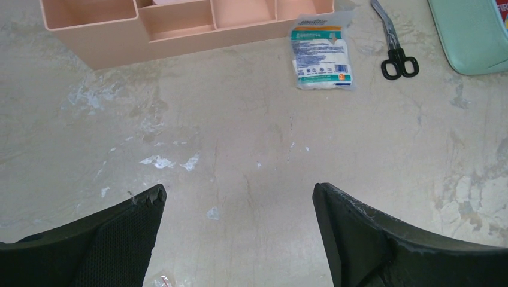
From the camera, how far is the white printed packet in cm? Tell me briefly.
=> About 36.0 cm from the camera.
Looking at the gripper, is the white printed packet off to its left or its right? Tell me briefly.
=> I'd say right.
